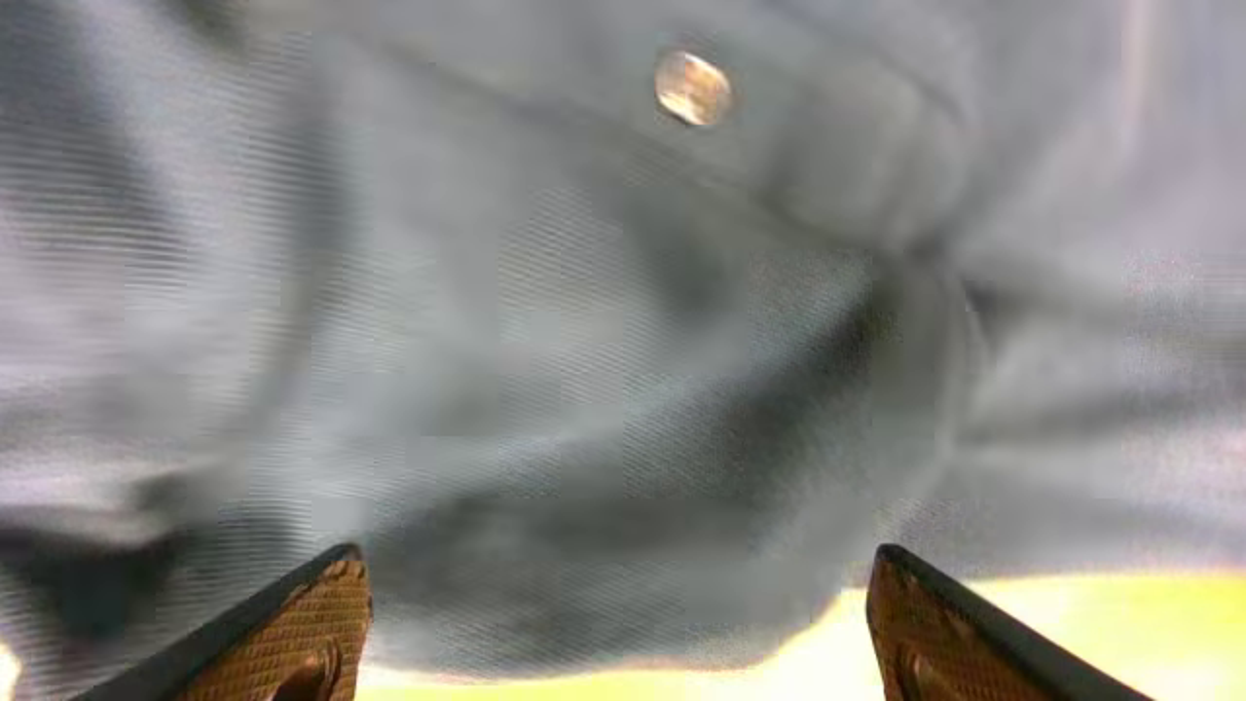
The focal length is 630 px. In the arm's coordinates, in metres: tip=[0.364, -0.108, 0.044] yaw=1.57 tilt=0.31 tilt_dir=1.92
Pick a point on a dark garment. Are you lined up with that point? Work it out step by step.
Dark garment: pixel (526, 333)
Spot straight below the gripper: (550, 416)
Offset right in the image: about -0.005 m
Offset up in the image: about 0.021 m
Image right, in the arm's axes = (cos(yaw), sin(yaw)) = (cos(1.57), sin(1.57)) = (0.001, 1.000)
Image up, in the arm's axes = (-sin(yaw), cos(yaw)) = (-1.000, 0.001)
Move = offset right * image right + offset up * image up = -0.005 * (0.001, 1.000) + 0.021 * (-1.000, 0.001) = (-0.021, -0.005) m
New position = tip + move = (0.364, -0.108) + (-0.021, -0.005) = (0.343, -0.113) m
Length of the move = sqrt((-0.021)^2 + (-0.005)^2) = 0.022 m
Lined up (within 0.02 m)? 0.022 >= 0.02, so no
